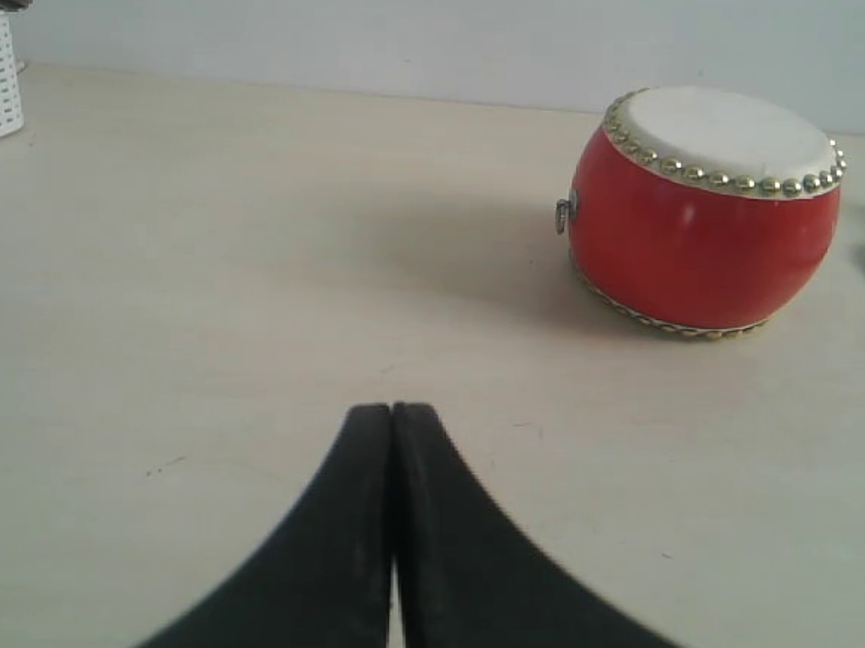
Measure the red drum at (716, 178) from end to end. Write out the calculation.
Physical size: about 14.2 cm
Endpoints: (646, 322), (755, 99)
Size in the image = sqrt((755 - 646)^2 + (322 - 99)^2) = 248 px
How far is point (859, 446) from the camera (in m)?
0.356
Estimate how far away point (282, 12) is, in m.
0.640
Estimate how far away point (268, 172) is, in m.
0.542
